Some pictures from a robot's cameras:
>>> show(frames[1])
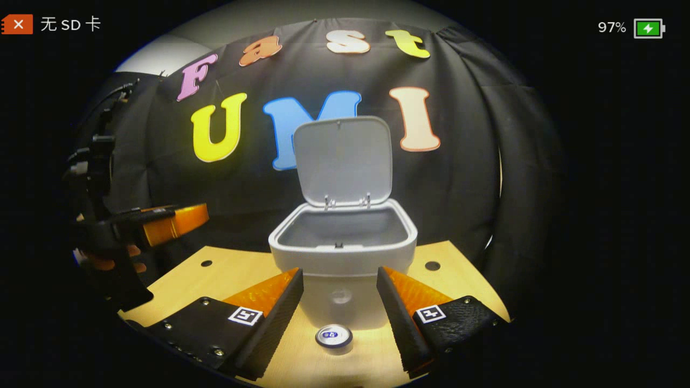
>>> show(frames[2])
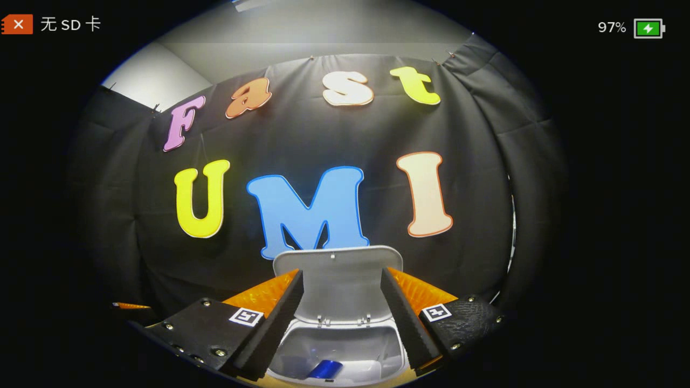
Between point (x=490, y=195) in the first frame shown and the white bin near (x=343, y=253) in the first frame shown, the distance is 76 cm.
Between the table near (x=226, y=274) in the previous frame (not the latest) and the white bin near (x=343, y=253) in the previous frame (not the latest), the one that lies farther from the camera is the table.
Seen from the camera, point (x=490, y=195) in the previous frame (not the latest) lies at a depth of 56 cm.
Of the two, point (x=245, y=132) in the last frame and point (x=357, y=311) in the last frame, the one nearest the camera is point (x=357, y=311) in the last frame.
